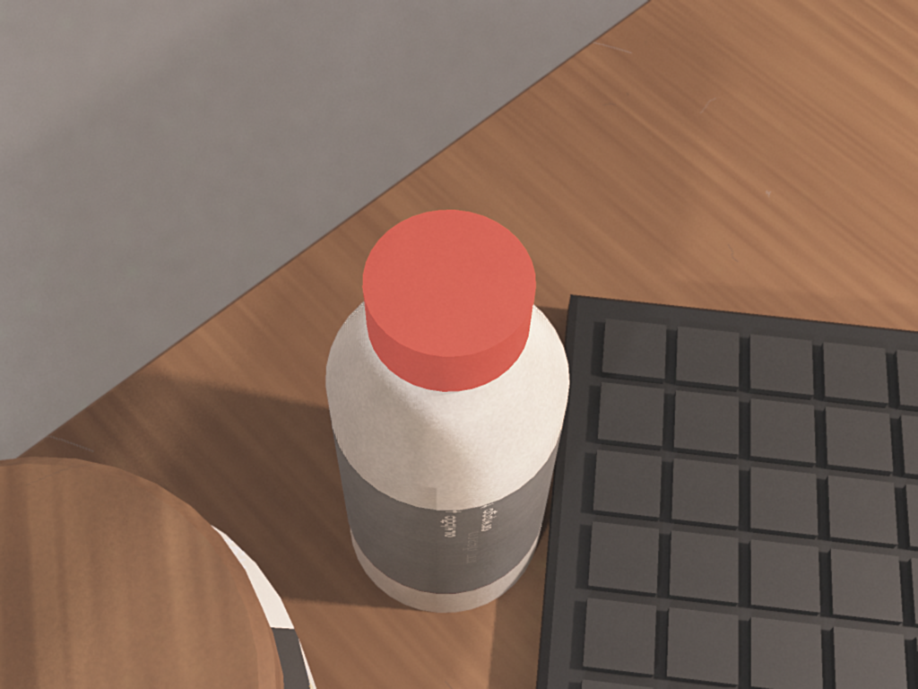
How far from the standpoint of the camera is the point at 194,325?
1140 mm

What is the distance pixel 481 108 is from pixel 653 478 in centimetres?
101.5

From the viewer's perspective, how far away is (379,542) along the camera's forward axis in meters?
0.27

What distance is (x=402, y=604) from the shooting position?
0.30m

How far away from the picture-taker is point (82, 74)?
1.29 m

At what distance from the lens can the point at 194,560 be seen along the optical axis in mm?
166

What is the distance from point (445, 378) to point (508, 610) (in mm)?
108

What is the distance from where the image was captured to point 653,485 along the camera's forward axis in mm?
298

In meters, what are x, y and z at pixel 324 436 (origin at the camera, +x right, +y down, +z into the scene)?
(-0.036, 0.024, 0.322)

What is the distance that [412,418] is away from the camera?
222 millimetres

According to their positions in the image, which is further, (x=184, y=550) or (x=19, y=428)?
(x=19, y=428)

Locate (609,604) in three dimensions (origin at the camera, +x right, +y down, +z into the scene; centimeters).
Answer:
(3.5, 6.0, 28.3)

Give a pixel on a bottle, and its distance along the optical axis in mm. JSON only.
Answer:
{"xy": [446, 412], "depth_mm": 220}

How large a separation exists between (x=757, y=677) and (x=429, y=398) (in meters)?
0.11

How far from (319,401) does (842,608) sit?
0.14 metres

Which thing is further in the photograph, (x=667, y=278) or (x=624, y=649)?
(x=667, y=278)

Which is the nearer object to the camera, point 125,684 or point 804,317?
point 125,684

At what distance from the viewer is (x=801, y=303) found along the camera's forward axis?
344 millimetres
